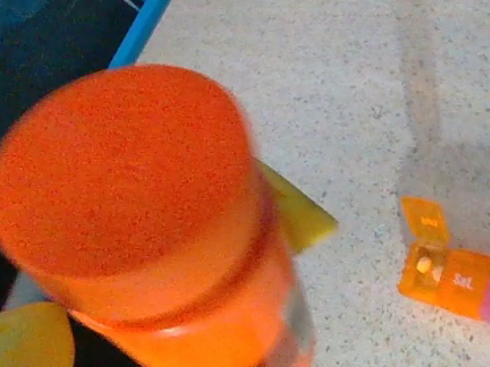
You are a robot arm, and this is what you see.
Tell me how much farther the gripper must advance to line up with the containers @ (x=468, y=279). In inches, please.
7.2
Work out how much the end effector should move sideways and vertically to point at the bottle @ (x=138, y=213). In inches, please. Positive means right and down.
-1.0, -0.9
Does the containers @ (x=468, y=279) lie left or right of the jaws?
right
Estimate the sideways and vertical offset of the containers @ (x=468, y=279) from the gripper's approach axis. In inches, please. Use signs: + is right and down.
4.6, 5.9
